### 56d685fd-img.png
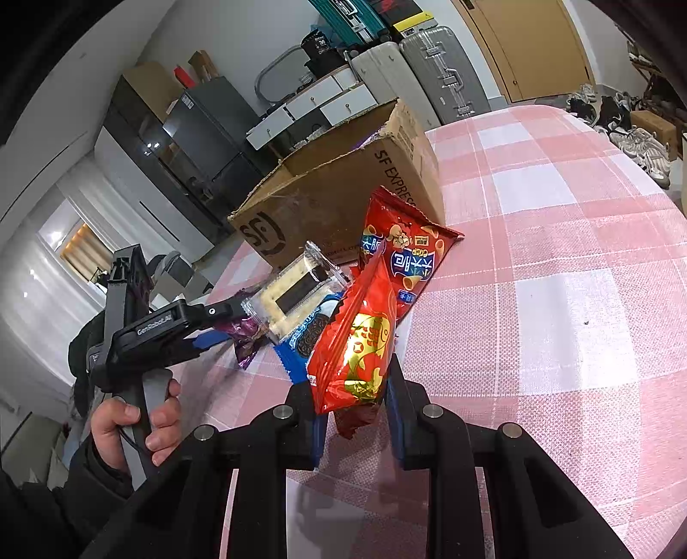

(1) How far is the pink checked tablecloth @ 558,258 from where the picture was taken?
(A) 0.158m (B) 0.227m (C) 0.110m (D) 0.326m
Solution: A
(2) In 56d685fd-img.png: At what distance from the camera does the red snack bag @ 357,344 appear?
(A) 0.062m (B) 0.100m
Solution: B
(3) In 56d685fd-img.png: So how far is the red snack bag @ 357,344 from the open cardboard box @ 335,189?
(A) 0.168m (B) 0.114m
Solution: A
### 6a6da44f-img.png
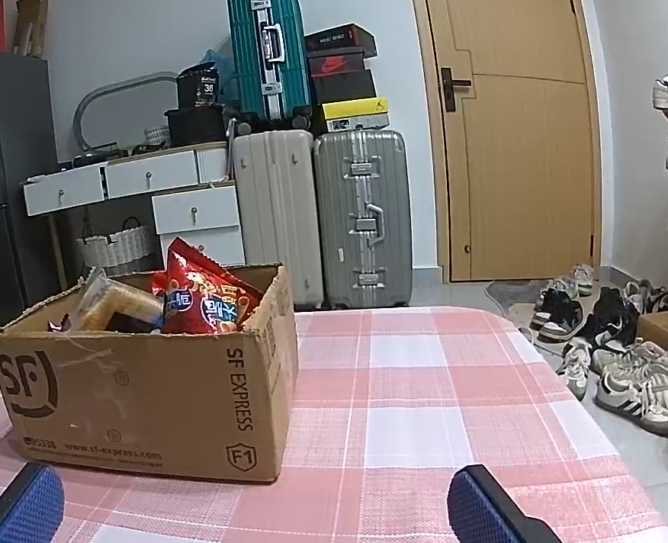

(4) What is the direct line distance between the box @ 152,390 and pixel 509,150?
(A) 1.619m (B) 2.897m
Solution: B
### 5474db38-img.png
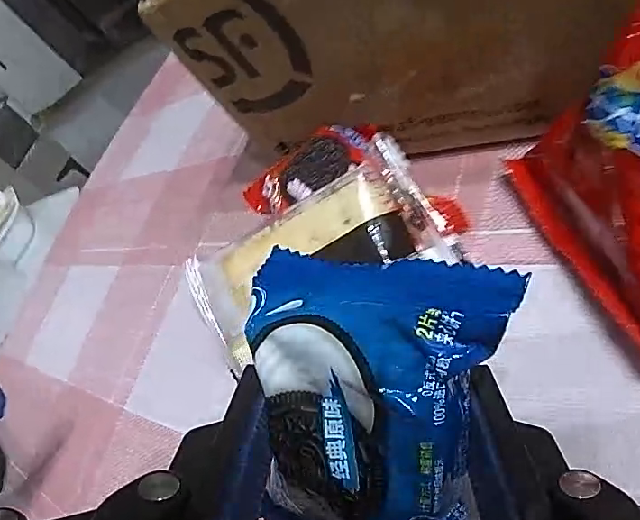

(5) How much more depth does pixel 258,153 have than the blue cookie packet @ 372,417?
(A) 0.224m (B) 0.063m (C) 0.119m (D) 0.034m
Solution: A
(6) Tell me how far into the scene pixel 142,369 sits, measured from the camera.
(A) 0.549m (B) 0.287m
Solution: B
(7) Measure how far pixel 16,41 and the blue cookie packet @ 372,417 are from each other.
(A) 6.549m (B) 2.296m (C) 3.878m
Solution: C
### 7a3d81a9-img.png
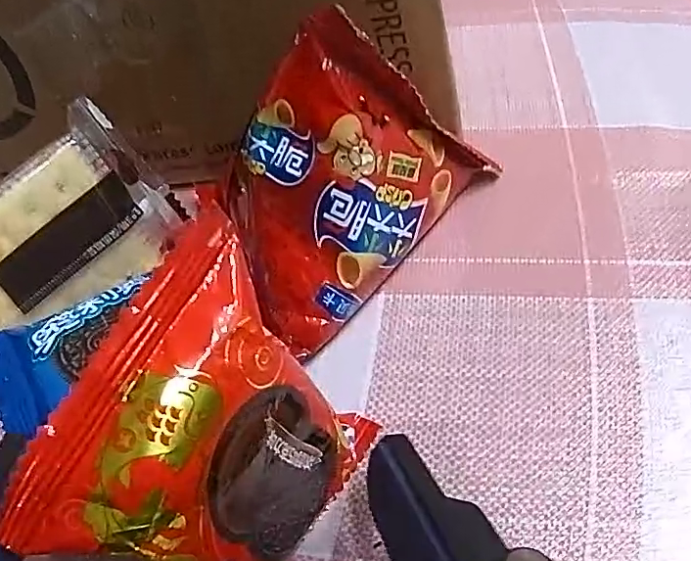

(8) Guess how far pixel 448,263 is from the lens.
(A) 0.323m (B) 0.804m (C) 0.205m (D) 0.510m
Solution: C
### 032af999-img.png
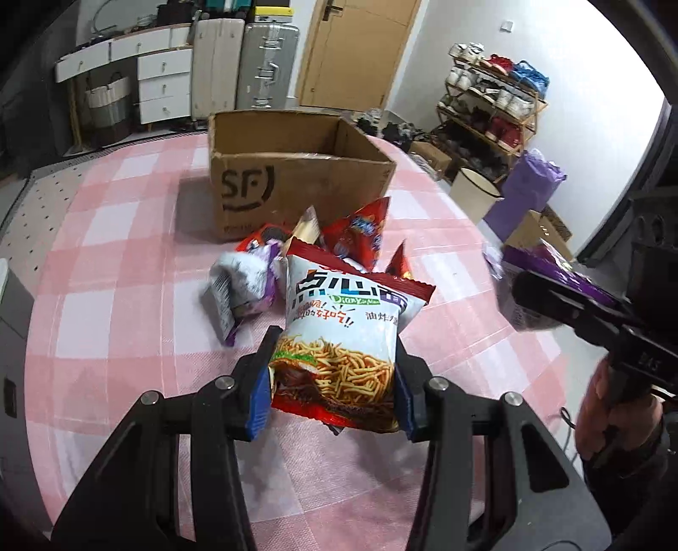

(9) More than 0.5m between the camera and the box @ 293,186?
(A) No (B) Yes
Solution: A
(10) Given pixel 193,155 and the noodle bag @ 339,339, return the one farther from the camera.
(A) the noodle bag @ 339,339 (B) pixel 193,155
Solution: B
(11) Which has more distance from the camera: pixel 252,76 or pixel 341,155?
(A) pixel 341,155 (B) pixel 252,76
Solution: B
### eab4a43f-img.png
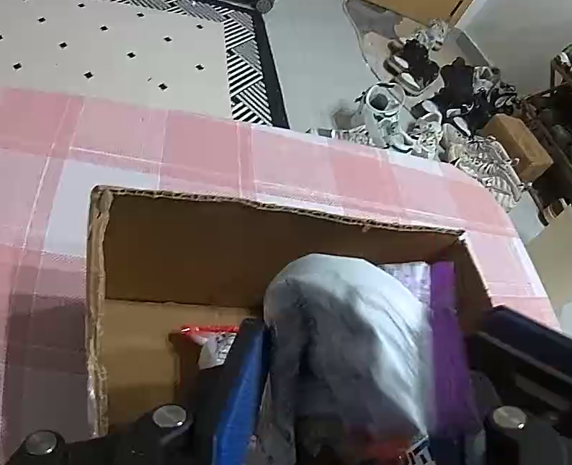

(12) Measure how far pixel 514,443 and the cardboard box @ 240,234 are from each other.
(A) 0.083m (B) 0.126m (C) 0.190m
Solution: C
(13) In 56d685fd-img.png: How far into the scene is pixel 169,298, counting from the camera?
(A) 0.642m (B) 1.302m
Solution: B
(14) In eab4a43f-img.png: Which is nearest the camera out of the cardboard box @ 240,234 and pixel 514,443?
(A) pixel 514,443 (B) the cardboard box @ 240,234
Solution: A
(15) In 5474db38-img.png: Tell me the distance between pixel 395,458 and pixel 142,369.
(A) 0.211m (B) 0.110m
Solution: A
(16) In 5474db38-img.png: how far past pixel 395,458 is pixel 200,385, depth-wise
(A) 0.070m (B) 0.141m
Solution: B
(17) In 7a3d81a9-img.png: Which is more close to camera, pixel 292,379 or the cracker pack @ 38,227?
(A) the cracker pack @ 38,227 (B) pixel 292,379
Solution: B
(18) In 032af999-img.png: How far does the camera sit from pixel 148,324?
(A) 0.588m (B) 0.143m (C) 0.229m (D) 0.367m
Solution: C
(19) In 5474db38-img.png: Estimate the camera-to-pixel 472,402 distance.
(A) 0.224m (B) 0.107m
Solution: B
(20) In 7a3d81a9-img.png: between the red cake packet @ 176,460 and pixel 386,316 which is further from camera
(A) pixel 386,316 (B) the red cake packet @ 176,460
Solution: A
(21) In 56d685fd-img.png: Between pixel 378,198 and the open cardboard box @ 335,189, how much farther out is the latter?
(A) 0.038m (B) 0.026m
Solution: A
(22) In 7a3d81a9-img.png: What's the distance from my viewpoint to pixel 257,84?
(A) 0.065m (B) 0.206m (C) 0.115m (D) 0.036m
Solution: B
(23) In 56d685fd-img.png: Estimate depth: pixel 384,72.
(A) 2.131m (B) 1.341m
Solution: B
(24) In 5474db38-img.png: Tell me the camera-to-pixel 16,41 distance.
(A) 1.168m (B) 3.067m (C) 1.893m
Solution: B
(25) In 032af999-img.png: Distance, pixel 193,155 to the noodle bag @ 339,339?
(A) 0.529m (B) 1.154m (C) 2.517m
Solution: A
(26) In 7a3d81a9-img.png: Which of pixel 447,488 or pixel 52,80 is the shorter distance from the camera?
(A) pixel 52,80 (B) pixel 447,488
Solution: B
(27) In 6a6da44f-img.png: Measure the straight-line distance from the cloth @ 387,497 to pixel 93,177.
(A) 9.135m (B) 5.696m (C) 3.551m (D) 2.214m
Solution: D
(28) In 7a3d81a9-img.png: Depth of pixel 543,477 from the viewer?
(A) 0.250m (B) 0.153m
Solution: B
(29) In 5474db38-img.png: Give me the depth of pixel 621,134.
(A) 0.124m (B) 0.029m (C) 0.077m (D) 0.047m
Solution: A
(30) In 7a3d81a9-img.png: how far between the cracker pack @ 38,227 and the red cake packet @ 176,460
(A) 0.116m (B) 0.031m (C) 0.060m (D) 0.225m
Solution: A
